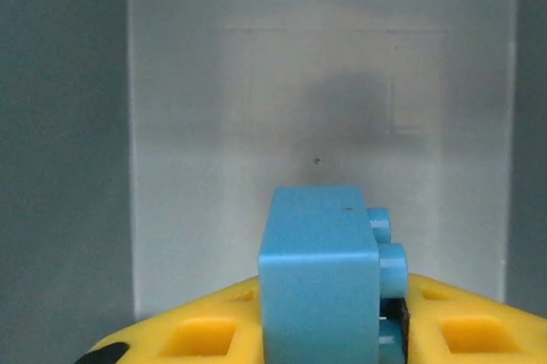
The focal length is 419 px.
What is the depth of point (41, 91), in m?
0.106
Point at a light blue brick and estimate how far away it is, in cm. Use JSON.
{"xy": [320, 281], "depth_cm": 6.4}
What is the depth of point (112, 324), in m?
0.135
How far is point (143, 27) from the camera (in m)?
0.136
